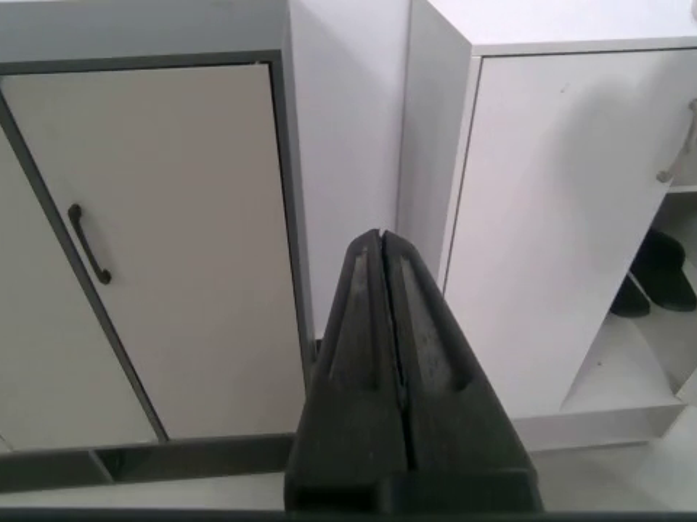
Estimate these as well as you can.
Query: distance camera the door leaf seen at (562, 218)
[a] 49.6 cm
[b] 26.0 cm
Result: [a] 49.6 cm
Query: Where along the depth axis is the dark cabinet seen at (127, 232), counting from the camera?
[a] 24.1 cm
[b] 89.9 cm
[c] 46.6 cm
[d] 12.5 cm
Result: [c] 46.6 cm
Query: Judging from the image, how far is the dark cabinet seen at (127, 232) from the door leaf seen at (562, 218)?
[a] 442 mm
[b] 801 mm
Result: [a] 442 mm
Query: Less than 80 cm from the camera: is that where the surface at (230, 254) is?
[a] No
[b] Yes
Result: [b] Yes
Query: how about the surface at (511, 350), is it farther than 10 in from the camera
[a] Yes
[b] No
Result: [a] Yes
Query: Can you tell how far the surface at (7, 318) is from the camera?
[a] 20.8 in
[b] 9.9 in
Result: [a] 20.8 in
